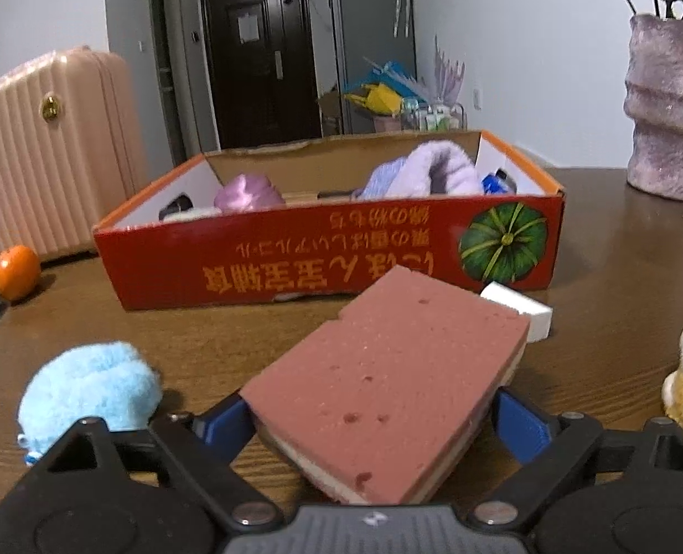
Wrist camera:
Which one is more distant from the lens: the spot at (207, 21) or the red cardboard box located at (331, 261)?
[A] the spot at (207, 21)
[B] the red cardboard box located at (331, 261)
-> [A] the spot at (207, 21)
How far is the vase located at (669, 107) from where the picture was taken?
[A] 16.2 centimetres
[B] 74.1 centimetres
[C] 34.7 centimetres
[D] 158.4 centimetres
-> [C] 34.7 centimetres
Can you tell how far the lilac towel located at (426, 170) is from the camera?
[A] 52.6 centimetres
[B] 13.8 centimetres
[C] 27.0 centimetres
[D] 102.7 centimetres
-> [C] 27.0 centimetres
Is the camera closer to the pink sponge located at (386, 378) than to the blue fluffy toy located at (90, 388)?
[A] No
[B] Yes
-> [B] Yes
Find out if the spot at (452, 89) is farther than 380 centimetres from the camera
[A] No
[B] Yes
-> [A] No
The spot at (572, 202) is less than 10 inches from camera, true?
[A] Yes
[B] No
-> [B] No
